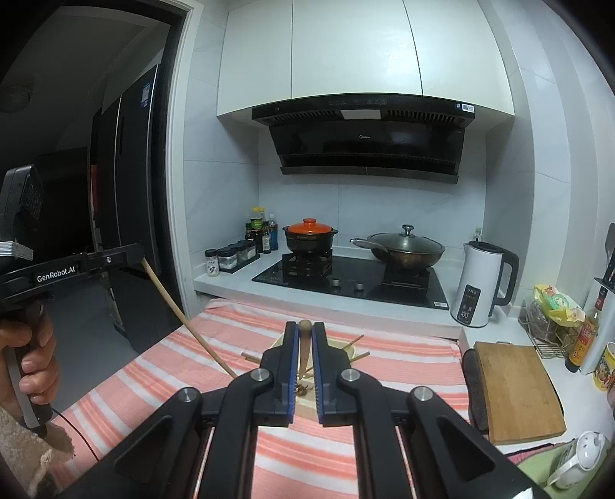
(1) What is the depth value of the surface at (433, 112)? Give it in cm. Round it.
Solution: Roughly 61 cm.
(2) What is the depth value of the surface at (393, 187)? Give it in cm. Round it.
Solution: Roughly 107 cm.
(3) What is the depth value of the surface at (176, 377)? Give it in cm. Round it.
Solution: Roughly 48 cm.
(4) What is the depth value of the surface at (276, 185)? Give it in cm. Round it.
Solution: Roughly 129 cm.
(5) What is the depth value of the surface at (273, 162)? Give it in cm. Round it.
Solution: Roughly 125 cm.
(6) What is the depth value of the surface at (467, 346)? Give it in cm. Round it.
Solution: Roughly 50 cm.
